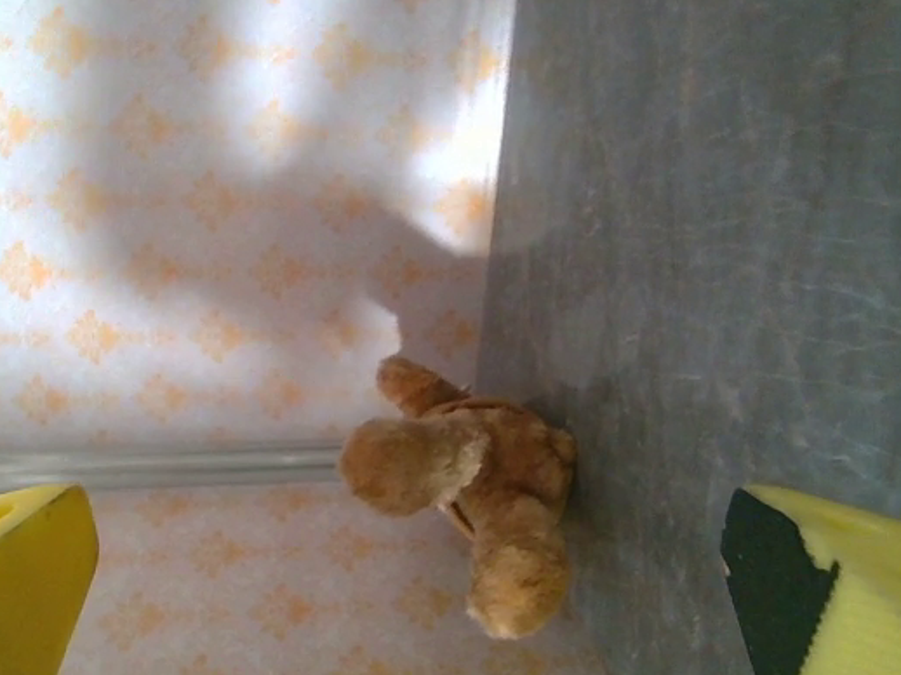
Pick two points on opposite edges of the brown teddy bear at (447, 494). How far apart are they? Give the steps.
Physical size ≈ 14.9 cm
Endpoints: (343, 449), (564, 546)
Apparent size = √((564 − 343)² + (546 − 449)²) = 241 px
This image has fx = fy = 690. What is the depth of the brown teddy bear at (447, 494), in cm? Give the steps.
Depth = focal length × physical size / apparent size = 690 × 14.9 / 241 = 42.7 cm
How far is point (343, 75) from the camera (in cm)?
64.2
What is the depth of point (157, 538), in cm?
66.0
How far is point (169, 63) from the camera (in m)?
0.619
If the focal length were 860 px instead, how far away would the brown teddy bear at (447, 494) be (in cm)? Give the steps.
Depth = focal length × physical size / apparent size = 860 × 14.9 / 241 = 53.2 cm
